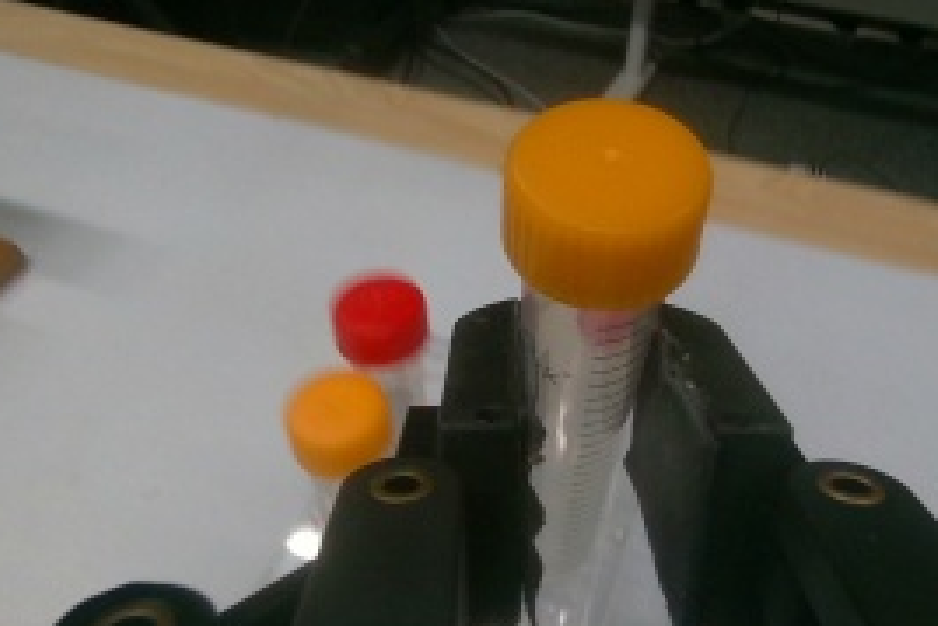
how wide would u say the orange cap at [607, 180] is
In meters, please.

It measures about 0.016 meters.

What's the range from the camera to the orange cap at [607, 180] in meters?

Roughly 0.061 meters from the viewpoint.

